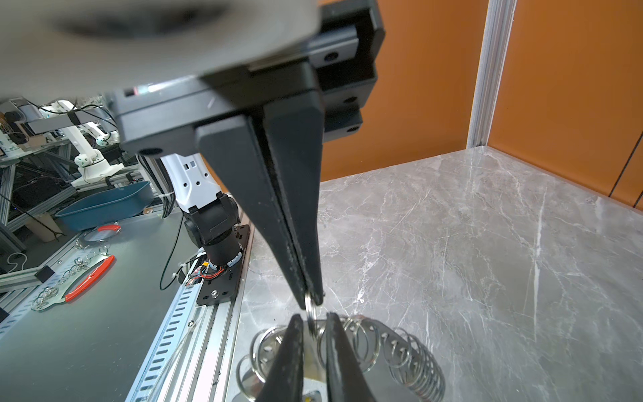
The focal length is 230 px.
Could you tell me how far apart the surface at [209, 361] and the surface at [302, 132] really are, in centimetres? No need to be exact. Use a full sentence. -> The segment joining the surface at [209, 361] and the surface at [302, 132] has a length of 37 centimetres.
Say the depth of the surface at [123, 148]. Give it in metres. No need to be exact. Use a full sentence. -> Relative to the camera, the surface at [123, 148] sits at a depth of 0.08 metres.
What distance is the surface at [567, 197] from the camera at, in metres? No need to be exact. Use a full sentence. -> Seen from the camera, the surface at [567, 197] lies at a depth of 0.45 metres.
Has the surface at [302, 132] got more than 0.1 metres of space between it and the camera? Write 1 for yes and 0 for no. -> 0
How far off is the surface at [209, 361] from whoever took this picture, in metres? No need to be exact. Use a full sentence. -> In camera coordinates, the surface at [209, 361] has a depth of 0.32 metres.
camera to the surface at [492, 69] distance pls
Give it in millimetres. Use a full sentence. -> The camera sees the surface at [492, 69] at a depth of 643 millimetres.
